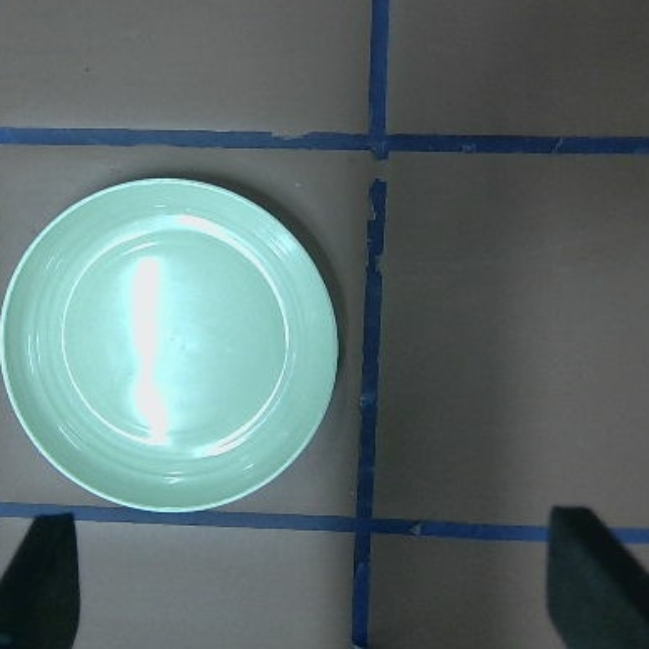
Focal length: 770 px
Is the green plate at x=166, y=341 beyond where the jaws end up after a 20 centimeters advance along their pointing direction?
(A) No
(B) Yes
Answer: B
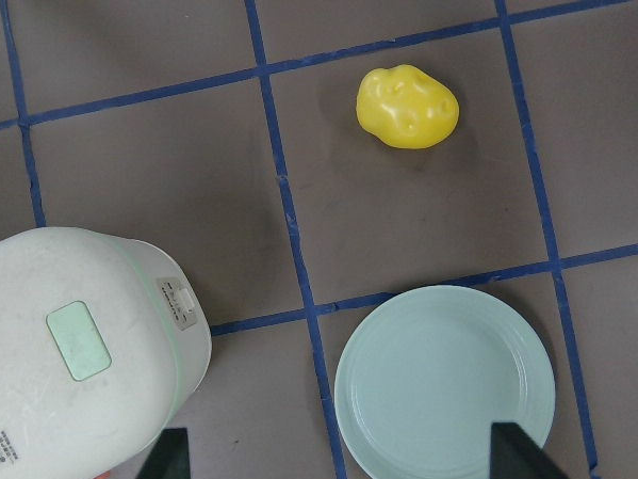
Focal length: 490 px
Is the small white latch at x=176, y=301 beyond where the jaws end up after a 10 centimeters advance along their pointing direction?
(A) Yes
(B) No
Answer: A
